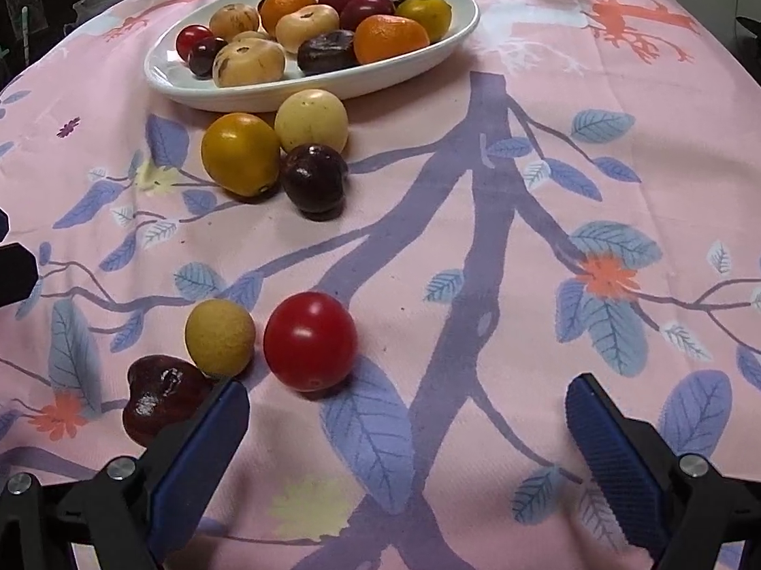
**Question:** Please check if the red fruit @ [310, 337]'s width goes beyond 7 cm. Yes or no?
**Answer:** no

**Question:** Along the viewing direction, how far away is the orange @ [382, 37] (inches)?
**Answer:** around 8.5 in

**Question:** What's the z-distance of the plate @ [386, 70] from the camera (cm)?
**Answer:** around 20.6 cm

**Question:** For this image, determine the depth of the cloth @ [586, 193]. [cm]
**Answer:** around 18.9 cm

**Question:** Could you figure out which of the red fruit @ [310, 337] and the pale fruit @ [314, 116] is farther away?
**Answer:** the pale fruit

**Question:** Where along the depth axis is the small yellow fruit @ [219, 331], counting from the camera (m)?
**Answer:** around 0.125 m

